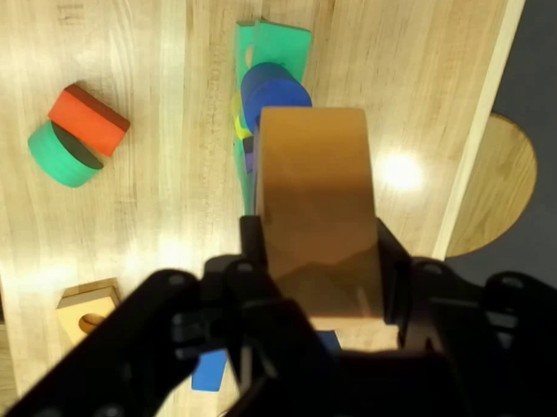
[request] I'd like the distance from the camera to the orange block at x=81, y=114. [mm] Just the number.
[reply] 467
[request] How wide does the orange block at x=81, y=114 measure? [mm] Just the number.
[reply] 47
